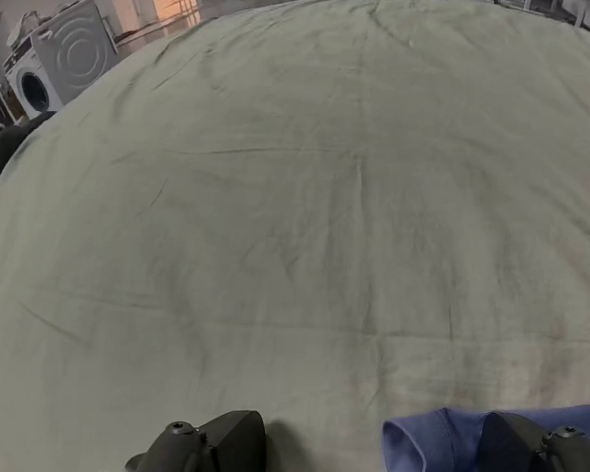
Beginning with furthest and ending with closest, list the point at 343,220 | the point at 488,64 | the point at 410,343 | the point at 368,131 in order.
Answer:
the point at 488,64, the point at 368,131, the point at 343,220, the point at 410,343

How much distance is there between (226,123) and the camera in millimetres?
247

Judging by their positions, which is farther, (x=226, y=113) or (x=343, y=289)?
(x=226, y=113)

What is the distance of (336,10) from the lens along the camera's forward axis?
482 millimetres

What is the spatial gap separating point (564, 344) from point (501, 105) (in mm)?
195

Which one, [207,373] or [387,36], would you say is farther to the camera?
[387,36]

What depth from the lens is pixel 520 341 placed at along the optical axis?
9.3 cm

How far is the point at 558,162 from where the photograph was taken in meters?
0.147

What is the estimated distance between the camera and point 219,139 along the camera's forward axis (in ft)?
0.757

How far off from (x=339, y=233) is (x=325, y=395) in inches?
2.96

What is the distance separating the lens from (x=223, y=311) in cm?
13.7

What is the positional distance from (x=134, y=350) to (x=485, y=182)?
205mm

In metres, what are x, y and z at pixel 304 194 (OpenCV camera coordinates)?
(0.005, -0.023, 0.170)

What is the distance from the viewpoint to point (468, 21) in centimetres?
37.4

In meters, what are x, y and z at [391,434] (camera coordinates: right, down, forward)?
(0.030, 0.067, 0.086)

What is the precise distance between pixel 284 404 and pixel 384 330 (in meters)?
0.049

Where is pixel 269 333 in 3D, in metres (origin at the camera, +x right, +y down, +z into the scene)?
(-0.012, 0.040, 0.125)

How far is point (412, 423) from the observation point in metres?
0.087

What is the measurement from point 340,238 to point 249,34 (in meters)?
0.466

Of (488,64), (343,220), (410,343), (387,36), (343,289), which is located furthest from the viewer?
(387,36)

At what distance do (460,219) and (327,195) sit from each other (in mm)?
70

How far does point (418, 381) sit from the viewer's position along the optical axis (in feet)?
0.317

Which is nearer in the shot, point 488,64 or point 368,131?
point 368,131
